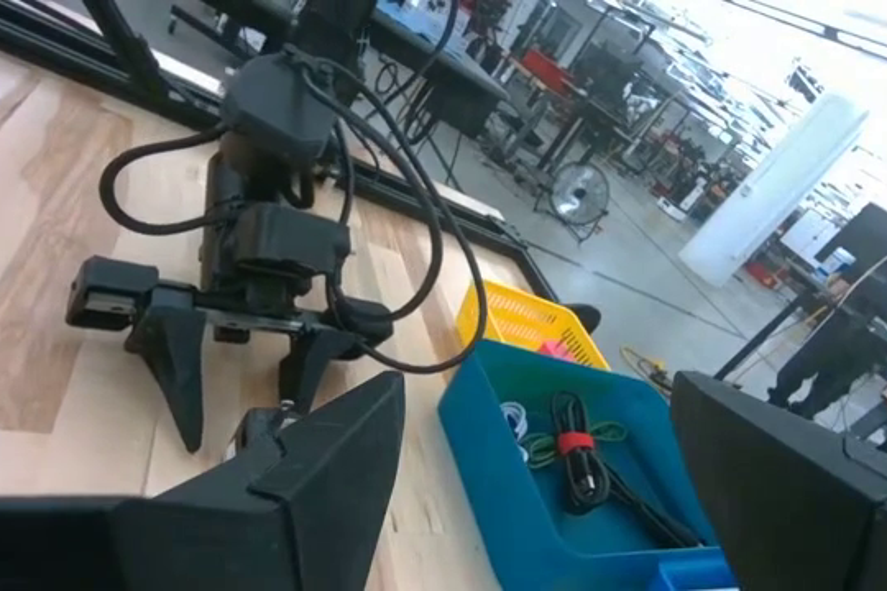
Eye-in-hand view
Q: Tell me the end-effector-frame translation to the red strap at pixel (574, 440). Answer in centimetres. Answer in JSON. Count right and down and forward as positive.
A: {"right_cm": 6.1, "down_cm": 21.8, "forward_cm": 29.0}
